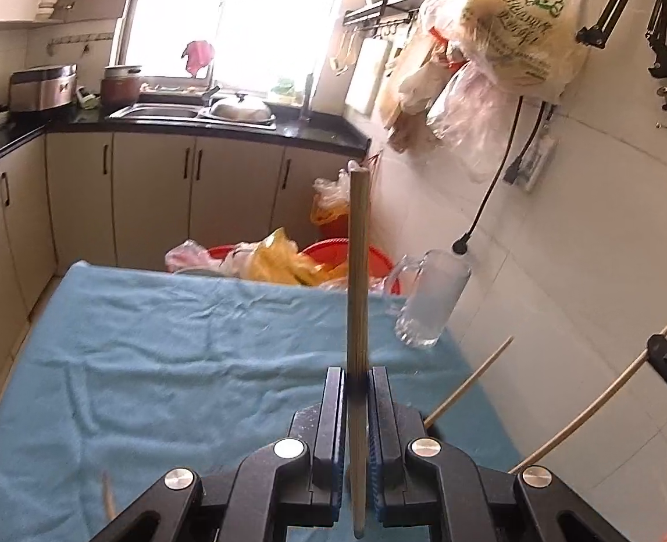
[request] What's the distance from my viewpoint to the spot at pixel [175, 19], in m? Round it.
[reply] About 1.44 m
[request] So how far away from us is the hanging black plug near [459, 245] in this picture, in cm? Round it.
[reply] About 76 cm
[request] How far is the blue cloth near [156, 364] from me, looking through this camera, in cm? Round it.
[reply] About 42 cm
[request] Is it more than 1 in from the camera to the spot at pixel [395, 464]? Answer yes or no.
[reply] Yes
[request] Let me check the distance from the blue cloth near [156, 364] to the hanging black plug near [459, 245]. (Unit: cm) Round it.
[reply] About 64 cm
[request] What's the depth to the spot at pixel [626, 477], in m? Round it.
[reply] About 0.32 m
